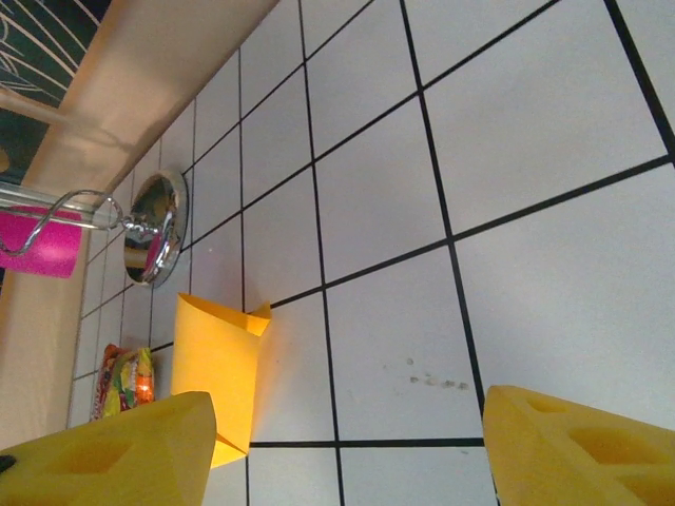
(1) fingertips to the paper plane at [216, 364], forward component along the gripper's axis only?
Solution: 6.9 inches
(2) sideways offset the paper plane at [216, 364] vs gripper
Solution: left 3.6 inches
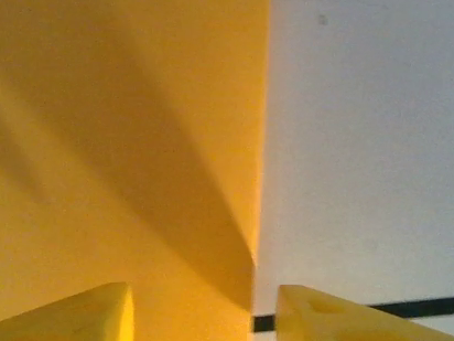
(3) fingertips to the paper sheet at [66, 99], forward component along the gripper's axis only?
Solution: 1.4 inches
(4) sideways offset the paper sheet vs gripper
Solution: left 1.3 inches
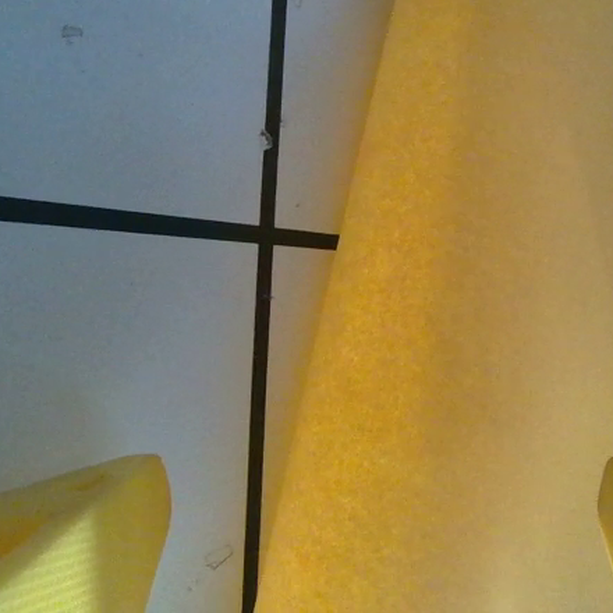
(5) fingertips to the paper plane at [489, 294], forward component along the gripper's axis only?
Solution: 1.9 inches
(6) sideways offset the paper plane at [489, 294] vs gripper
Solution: right 1.0 inches
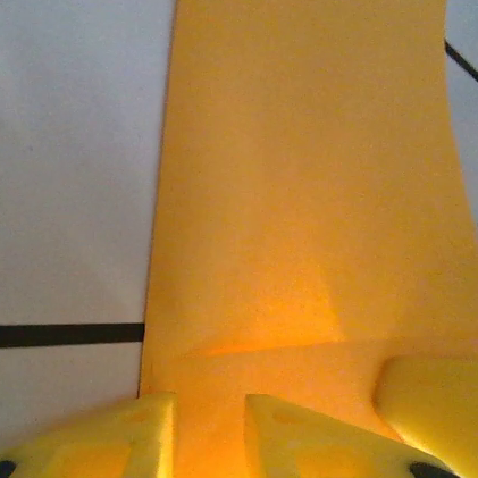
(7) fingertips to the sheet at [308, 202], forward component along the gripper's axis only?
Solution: 1.7 inches
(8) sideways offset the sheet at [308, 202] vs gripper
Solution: right 1.0 inches
